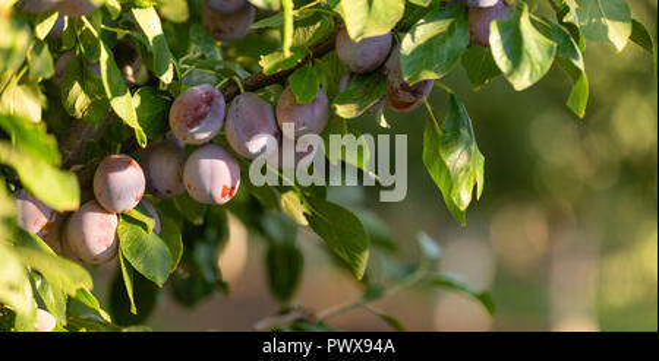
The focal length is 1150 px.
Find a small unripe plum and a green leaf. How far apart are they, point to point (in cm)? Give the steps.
Small unripe plum: at (251, 124), depth ≈ 78.1 cm
Green leaf: at (454, 158), depth ≈ 76.1 cm
Offset in the image plane ≈ 13.7 cm
Depth offset = 78.1 - 76.1 = 2.0 cm
Distance = √(offset in the image plane² + depth offset²) = √(13.7² + 2.0²) = 13.8 cm
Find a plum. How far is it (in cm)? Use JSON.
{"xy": [401, 86], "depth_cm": 76.3}
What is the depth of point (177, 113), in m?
0.78
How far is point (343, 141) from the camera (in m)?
0.81
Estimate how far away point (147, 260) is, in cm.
78.6
